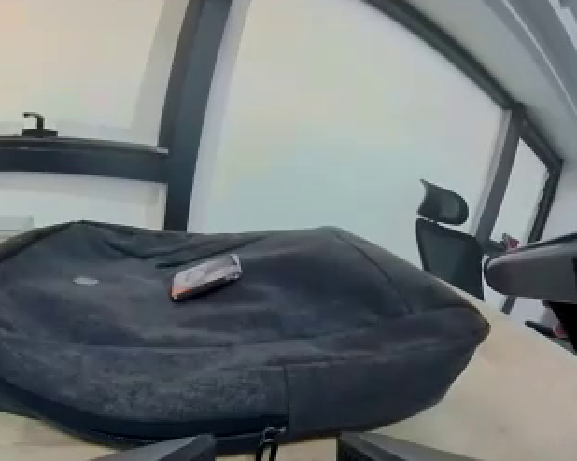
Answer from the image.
Find out if pixel column 381, row 394 is farther than 25 cm from the camera
Return JSON.
Answer:
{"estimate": false}
Give a pixel on a backpack, and its distance along the optical axis in centimeters. Return JSON.
Answer:
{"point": [210, 327], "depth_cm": 20}
Could you tell me how far apart pixel column 383, row 60 and pixel column 454, row 92 really are (centimeters)? Round it. Return JSON.
Answer:
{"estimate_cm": 46}
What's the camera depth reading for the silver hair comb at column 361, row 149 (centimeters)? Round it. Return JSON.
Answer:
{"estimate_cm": null}
